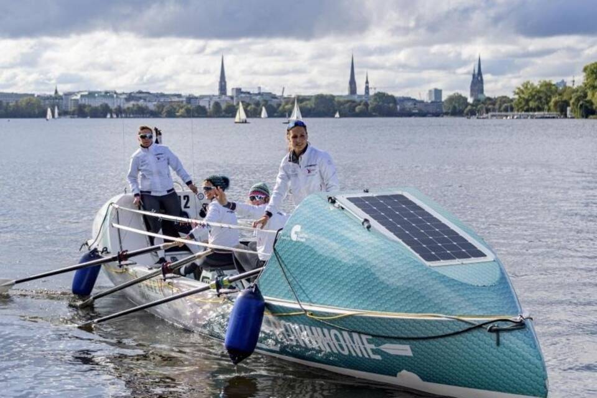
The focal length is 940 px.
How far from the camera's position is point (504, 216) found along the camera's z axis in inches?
997

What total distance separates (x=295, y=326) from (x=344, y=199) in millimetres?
1508

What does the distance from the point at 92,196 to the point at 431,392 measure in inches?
999

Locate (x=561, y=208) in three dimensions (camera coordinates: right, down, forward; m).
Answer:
(7.54, 0.28, 27.09)

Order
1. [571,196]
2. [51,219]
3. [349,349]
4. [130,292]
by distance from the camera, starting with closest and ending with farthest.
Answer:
[349,349] < [130,292] < [51,219] < [571,196]

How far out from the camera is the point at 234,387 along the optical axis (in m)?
10.9

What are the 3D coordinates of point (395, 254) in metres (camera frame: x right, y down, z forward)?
(0.98, 0.56, 9.59)

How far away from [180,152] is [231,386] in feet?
186

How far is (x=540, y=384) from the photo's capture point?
28.7 feet

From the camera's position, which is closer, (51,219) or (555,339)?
(555,339)

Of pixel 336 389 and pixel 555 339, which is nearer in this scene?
pixel 336 389

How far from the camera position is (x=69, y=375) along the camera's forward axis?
11.4m

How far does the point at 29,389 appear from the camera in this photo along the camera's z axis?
10867 millimetres

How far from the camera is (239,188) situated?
34938 mm

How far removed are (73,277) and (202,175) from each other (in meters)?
27.0

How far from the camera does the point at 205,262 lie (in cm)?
1266

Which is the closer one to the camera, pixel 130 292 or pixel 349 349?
pixel 349 349

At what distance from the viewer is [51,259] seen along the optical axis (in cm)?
1948

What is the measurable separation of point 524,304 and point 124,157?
44.4 meters

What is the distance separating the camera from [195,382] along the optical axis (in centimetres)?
1103

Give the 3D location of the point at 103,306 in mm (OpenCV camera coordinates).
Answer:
(-3149, 1742, 15242)

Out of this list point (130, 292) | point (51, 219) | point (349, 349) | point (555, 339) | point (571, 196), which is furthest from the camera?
point (571, 196)

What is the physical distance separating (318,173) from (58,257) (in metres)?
9.81
